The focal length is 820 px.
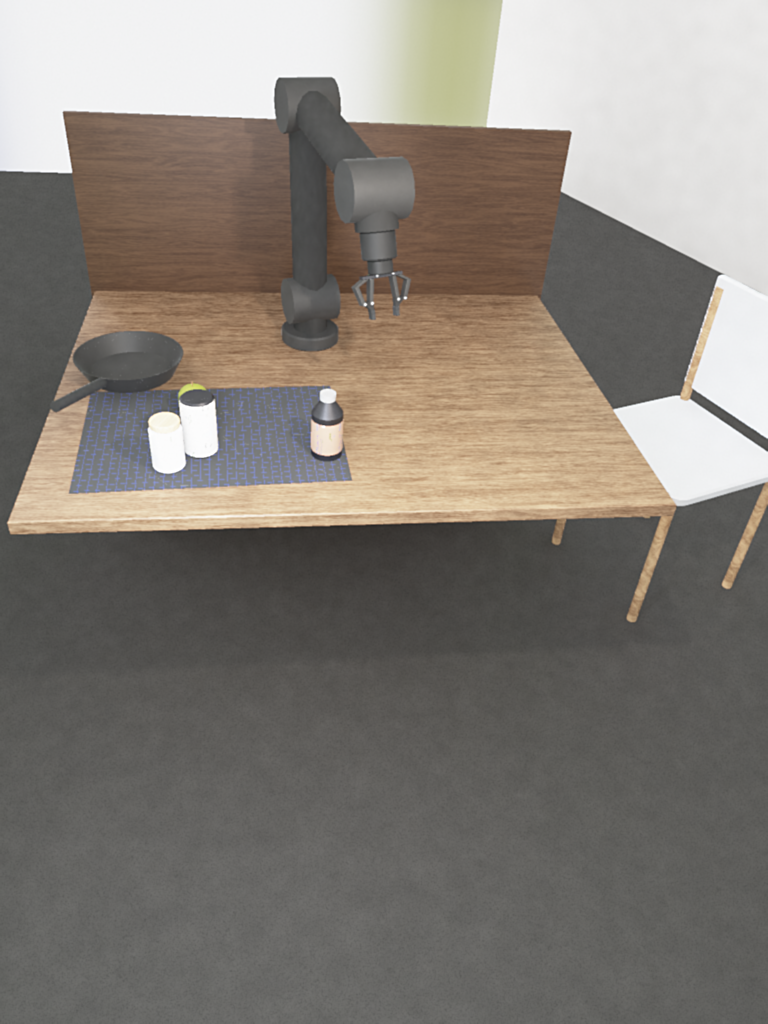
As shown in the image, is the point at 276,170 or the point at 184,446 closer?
the point at 184,446

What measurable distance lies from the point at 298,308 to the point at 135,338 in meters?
0.391

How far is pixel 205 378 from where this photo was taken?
1866 mm

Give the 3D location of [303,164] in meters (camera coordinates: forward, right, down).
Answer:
(1.784, -0.176, -0.758)

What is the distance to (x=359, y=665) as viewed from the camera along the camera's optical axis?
219.8 centimetres

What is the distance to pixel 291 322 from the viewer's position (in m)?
1.973

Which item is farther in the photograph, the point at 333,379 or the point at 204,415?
the point at 333,379

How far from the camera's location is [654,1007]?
61.60 inches

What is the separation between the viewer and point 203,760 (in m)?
1.934

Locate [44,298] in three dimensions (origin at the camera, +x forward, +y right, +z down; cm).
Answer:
(388.7, -161.3, -101.4)

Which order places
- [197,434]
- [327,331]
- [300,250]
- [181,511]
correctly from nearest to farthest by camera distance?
[181,511] < [197,434] < [300,250] < [327,331]

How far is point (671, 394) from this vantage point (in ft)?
11.561

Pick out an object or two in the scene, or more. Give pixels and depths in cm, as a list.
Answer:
- can (198, 423): 156.0 cm
- pan (123, 364): 188.4 cm

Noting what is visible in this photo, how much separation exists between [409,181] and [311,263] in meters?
0.487

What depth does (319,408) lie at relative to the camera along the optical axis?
5.169ft

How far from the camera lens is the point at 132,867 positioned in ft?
5.635

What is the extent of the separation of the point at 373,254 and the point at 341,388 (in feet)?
1.362

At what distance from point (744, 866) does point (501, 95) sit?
5.902m
